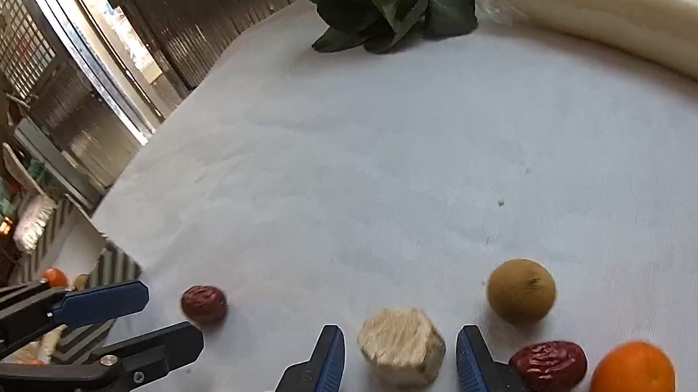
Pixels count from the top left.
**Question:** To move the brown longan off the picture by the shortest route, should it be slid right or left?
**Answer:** right

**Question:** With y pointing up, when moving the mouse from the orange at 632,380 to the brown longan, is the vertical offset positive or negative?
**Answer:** positive

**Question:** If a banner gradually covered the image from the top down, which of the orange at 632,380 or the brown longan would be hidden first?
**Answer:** the brown longan

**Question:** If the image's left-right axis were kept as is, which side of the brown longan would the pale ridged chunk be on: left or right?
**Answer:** left

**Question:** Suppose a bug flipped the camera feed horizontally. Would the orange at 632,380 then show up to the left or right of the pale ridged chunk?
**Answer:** left

